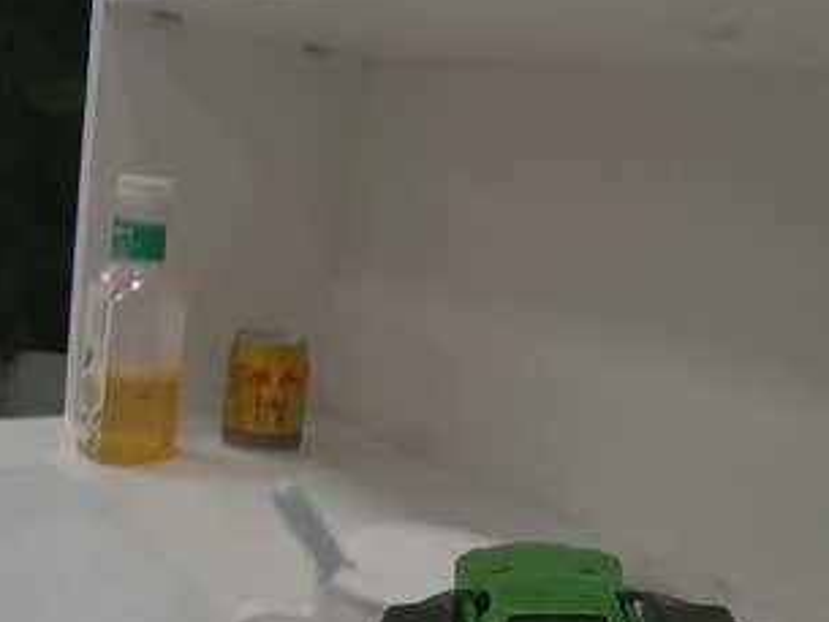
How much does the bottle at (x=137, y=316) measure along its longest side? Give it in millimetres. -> 204 mm
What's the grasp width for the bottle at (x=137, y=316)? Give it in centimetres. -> 6.9 cm
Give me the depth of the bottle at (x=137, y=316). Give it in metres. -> 0.749 m
